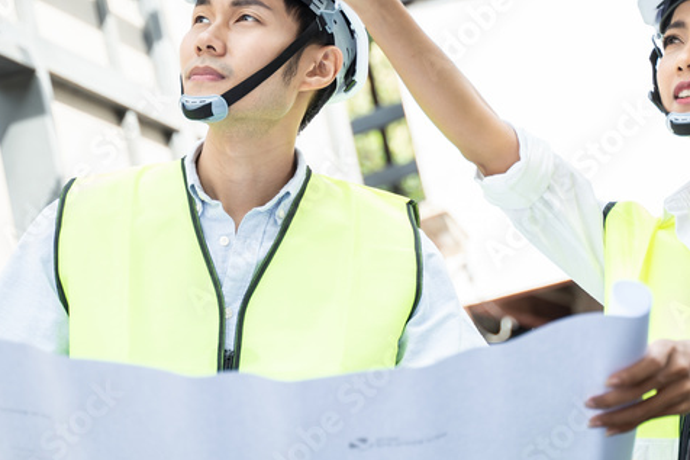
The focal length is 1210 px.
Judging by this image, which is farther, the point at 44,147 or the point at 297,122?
the point at 44,147

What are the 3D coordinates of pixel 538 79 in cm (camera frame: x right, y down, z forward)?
(125, -97, 772)

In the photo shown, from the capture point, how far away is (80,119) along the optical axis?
511cm

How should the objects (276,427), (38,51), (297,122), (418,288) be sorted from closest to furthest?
(276,427) < (418,288) < (297,122) < (38,51)

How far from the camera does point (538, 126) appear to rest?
766cm

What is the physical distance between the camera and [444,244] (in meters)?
7.40

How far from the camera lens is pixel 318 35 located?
210 centimetres

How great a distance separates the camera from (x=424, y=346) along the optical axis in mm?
1745

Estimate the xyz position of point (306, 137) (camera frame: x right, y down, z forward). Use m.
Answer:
(-0.24, -0.59, 7.72)

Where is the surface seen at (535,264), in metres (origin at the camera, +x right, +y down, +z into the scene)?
(1.18, 0.22, 7.44)

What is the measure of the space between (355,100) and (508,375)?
425 inches

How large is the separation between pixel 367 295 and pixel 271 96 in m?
0.41

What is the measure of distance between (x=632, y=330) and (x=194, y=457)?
18.8 inches

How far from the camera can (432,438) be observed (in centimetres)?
124

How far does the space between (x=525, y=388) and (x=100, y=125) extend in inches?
171

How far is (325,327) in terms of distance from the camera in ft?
5.68

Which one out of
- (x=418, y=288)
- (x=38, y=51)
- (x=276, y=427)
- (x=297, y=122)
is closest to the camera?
(x=276, y=427)

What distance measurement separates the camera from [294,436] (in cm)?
124

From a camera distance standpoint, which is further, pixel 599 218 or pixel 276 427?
pixel 599 218

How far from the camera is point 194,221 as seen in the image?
1843mm

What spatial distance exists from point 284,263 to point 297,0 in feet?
1.72

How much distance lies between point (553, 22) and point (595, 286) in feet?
19.2

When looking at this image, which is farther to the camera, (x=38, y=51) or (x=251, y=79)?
(x=38, y=51)
